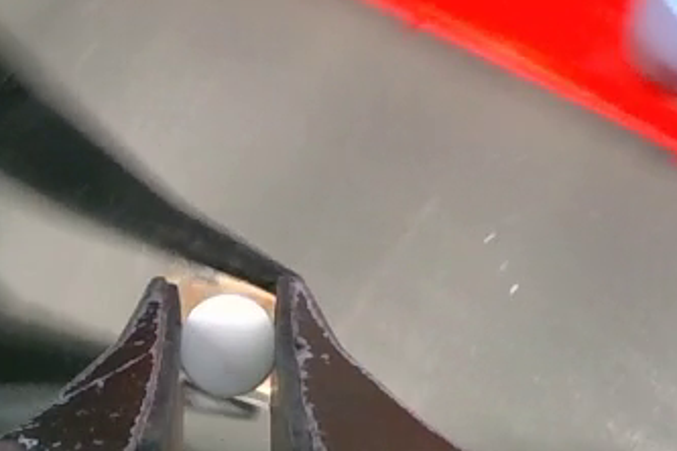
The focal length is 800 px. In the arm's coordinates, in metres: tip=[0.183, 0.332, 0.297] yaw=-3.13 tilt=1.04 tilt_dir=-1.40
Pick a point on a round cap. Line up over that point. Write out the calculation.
Round cap: at (226, 340)
Going straight down, the gripper lands at: (381, 299)
Gap right in the image ≈ 0.007 m (as if seen from straight overhead; perspective puts the point's pixel left of the landing spot)
Gap up in the image ≈ -0.007 m
Image right, in the arm's axes = (cos(yaw), sin(yaw)) = (cos(-3.13), sin(-3.13)) = (-1.000, -0.012)
Image up, in the arm's axes = (-sin(yaw), cos(yaw)) = (0.012, -1.000)
Move = gap right × image right + gap up × image up = 0.007 × (-1.000, -0.012) + (-0.007) × (0.012, -1.000) = (-0.007, 0.007) m
Goal = tip + move = (0.183, 0.332) + (-0.007, 0.007) = (0.176, 0.339) m
Distance to move = √((-0.007)² + 0.007²) = 0.010 m
Lined up already (within 0.02 m)? 0.010 < 0.02, so yes
